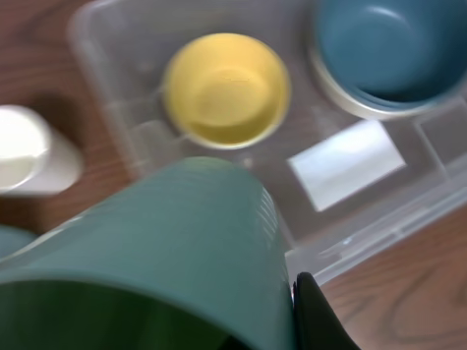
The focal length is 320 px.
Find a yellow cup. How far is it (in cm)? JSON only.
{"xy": [227, 81], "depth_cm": 37.0}
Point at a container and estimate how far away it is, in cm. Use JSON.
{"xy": [389, 173], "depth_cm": 38.6}
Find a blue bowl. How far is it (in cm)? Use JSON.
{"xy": [395, 43], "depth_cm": 37.3}
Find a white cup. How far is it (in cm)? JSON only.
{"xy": [22, 159], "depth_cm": 32.8}
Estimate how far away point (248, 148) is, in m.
0.376
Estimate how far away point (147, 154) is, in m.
0.267
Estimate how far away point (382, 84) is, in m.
0.365
